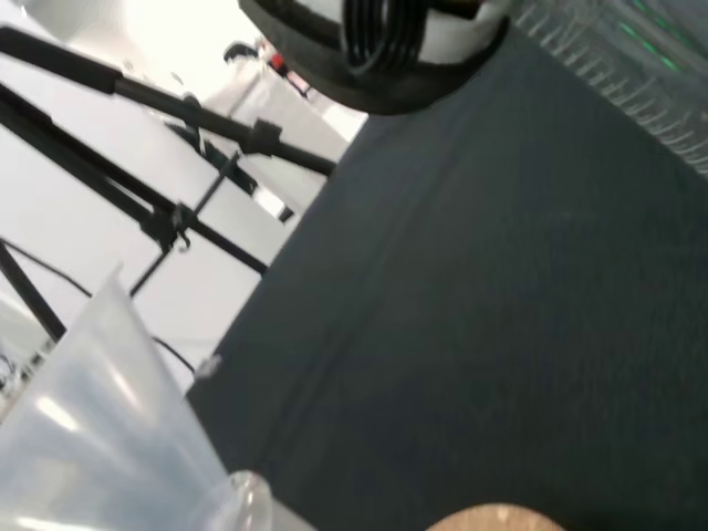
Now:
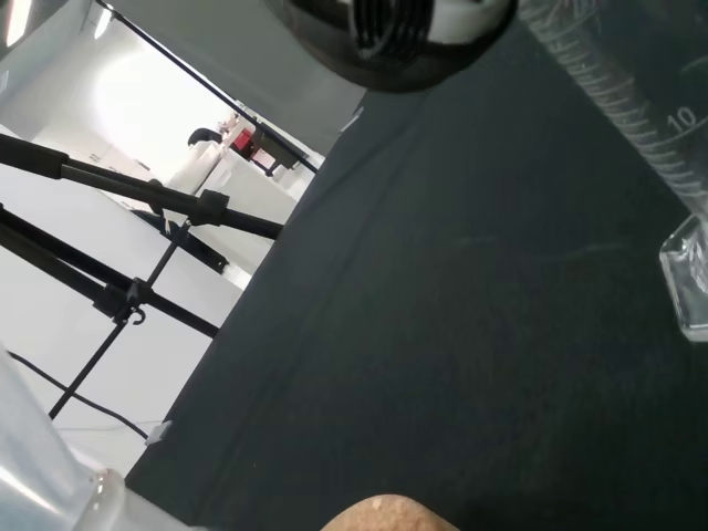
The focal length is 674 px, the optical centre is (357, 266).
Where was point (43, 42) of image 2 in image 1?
out of view
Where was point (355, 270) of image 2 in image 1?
[428, 227]
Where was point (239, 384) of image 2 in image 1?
[295, 329]
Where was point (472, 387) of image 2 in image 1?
[584, 384]
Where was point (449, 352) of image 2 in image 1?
[552, 339]
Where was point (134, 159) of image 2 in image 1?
[167, 70]
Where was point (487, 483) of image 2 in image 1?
[608, 496]
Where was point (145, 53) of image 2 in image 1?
out of view
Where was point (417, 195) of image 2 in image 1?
[502, 153]
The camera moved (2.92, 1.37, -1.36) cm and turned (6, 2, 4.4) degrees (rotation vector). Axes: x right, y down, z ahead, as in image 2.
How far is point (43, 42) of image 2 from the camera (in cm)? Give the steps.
Same point in image 1: out of view, so can't triangulate
Depth ≈ 697.9 cm
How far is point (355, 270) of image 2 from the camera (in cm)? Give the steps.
Same point in image 1: (428, 227)
Lens distortion: small
With the camera's turn undone = (428, 227) rotated by (-6, -2, -4.4) degrees = (404, 293)
Parallax in x = 404 − 355 = 49 px
Pixels from centre = 404 − 357 = 47 px
Depth = (focal length × move right − pixels from centre × move ahead) / parallax = (674 × 2.92 − 47 × (-1.36)) / 49 = (1968.08 − (-63.92)) / 49 = 2032 / 49 = 41.5 cm
